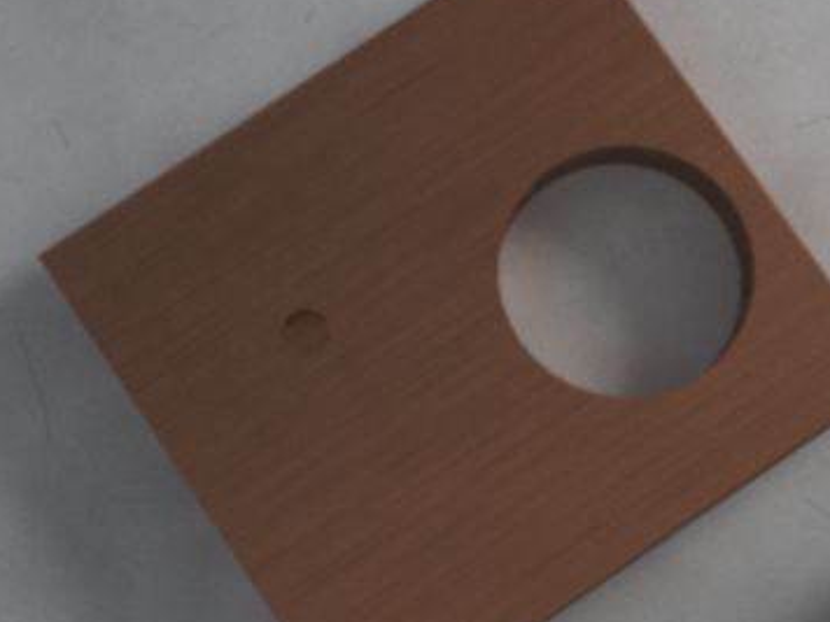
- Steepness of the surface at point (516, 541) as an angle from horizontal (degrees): 0 degrees
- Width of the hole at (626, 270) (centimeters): 4 centimetres
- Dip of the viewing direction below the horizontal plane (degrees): 81 degrees
